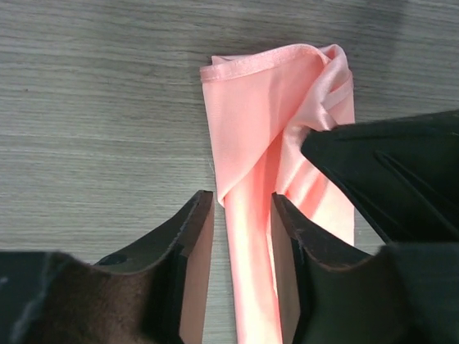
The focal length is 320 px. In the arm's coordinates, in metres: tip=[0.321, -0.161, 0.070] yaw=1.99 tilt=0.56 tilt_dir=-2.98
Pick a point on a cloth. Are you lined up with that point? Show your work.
Cloth: at (265, 98)
Spot straight below the gripper: (229, 167)
Offset right in the picture ≈ 0.020 m
Offset up in the picture ≈ 0.040 m
Picture right, in the arm's axes = (cos(yaw), sin(yaw)) = (cos(1.99), sin(1.99)) = (-0.407, 0.913)
Picture up, in the arm's axes = (-sin(yaw), cos(yaw)) = (-0.913, -0.407)
Move = offset right · picture right + offset up · picture up = 0.020 · (-0.407, 0.913) + 0.040 · (-0.913, -0.407) = (-0.045, 0.002) m
Target = tip + move = (0.321, -0.161) + (-0.045, 0.002) = (0.276, -0.159) m
Distance to move = √((-0.045)² + 0.002²) = 0.045 m
Lined up (within 0.02 m)? 0.045 ≥ 0.02, so no
